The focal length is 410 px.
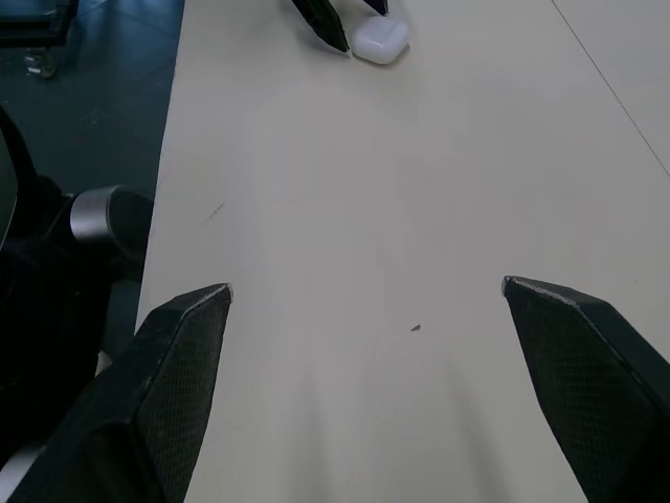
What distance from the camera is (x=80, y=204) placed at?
1.330ft

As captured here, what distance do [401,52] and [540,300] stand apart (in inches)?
13.30

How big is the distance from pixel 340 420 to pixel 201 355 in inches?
5.78

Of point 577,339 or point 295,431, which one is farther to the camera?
point 295,431

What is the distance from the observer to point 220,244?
26.9cm

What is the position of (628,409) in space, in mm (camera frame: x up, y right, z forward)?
(-23, 44, 61)

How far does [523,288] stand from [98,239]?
0.416 meters

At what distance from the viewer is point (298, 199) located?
285 millimetres

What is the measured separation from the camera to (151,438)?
6.0 cm

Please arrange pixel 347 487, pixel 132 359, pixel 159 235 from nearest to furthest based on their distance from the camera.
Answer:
pixel 132 359 → pixel 347 487 → pixel 159 235

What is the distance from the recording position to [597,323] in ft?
0.230

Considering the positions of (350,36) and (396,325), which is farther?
(350,36)

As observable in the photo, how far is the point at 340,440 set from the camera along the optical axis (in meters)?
0.203

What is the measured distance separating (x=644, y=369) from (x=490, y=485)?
0.490 feet

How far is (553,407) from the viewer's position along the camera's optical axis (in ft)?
0.268

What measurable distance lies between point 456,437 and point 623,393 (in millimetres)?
152

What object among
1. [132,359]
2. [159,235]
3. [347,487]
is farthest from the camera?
[159,235]

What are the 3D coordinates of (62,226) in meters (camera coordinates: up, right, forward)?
(0.025, -0.265, 0.391)

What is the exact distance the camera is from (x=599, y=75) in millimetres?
356

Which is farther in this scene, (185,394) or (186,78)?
(186,78)

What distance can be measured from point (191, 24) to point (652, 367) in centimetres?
44.3

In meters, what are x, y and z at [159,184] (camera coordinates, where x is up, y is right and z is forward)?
(0.049, -0.128, 0.294)

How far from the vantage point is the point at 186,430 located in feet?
0.235
